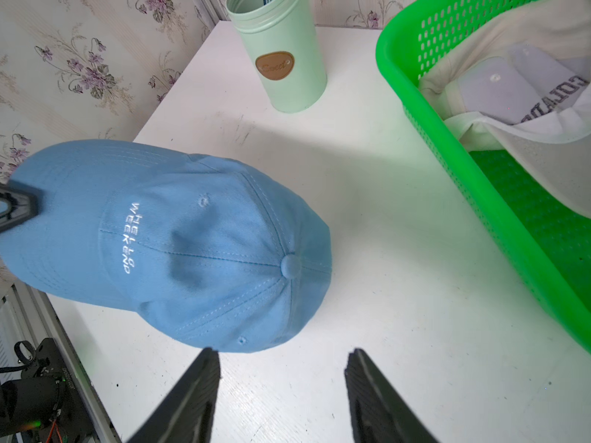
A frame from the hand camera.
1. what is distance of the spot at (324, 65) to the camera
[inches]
The range from the camera to the spot at (324, 65) is 17.5 in.
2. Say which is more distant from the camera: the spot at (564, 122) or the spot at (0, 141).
When the spot at (564, 122) and the spot at (0, 141) are compared by camera distance, the farther is the spot at (0, 141).
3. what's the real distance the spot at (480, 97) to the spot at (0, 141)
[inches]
Measured point to point, the spot at (480, 97) and the spot at (0, 141) are 29.8 in apart.
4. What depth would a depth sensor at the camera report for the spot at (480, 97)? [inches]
From where the picture was taken, the spot at (480, 97) is about 10.8 in away.
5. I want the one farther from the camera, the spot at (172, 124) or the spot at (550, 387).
Comparing how far the spot at (172, 124) and the spot at (550, 387) are from the camera, the farther is the spot at (172, 124).
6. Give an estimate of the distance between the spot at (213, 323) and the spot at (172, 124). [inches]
The spot at (172, 124) lies at a distance from the spot at (213, 323) of about 19.8 in.
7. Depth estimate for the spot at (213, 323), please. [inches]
Seen from the camera, the spot at (213, 323) lies at a depth of 6.2 in.
